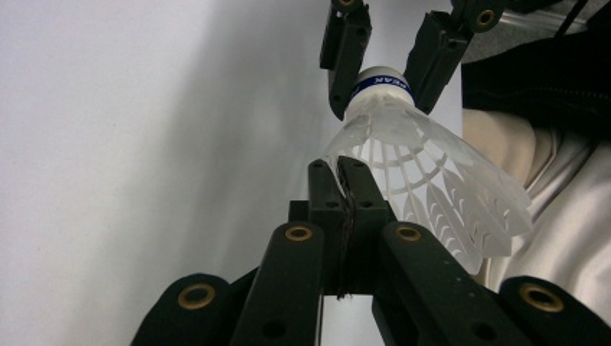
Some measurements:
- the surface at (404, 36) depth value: 23 centimeters
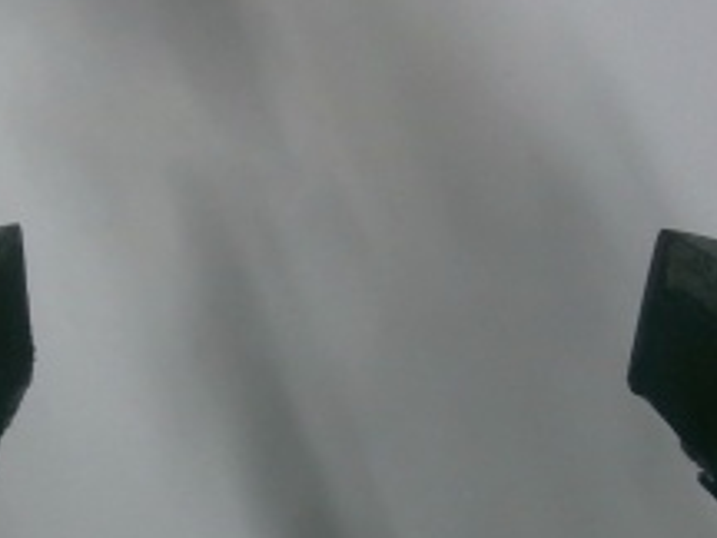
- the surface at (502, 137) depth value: 19 centimeters
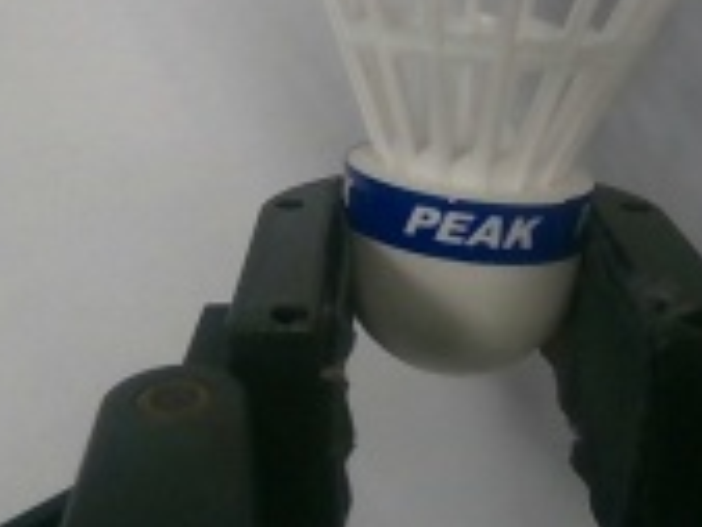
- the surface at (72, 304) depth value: 15 centimeters
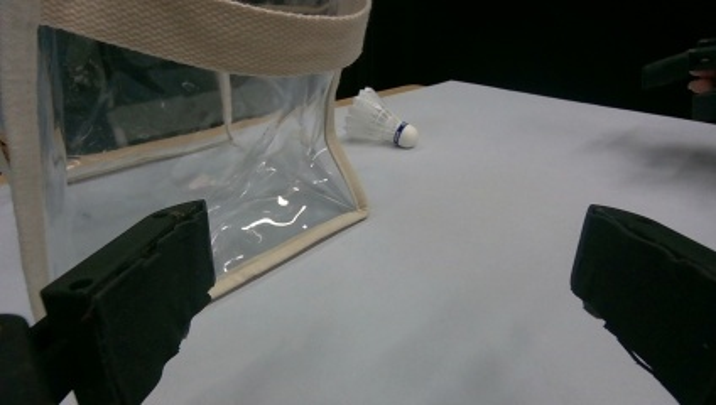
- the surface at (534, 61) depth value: 77 centimeters
